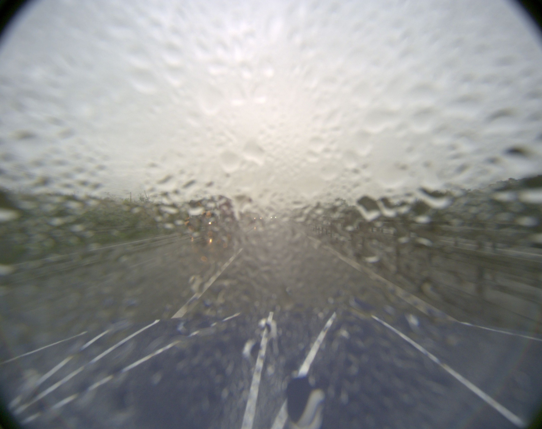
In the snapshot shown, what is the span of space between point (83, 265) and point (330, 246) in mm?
10137

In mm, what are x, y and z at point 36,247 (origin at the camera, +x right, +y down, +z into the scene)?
(-12711, 1656, 10256)

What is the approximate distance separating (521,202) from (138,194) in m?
50.0

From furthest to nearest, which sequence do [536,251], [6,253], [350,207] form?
[350,207] → [6,253] → [536,251]

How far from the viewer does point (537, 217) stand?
20.3 m

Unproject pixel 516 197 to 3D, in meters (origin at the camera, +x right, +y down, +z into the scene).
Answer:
(30.37, -2.35, 23.65)

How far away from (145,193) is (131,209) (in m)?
7.06

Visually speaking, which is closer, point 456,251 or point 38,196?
point 456,251

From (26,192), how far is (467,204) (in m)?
52.5

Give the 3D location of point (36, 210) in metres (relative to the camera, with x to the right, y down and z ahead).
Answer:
(-16.62, -0.44, 13.43)

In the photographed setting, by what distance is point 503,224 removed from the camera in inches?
897

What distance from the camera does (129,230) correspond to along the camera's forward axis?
1622 cm

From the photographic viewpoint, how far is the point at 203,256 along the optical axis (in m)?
7.79

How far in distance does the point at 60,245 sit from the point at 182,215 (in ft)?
84.5

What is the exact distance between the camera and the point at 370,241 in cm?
788

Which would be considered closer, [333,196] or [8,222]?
[333,196]

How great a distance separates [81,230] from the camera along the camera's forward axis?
15.2m

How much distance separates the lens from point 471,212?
27.7 m

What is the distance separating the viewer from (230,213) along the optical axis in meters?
27.0

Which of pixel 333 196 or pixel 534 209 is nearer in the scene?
pixel 333 196

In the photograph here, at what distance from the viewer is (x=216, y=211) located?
66.5 ft

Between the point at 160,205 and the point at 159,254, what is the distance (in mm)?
30850

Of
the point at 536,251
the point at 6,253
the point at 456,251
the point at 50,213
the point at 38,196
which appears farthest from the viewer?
the point at 38,196
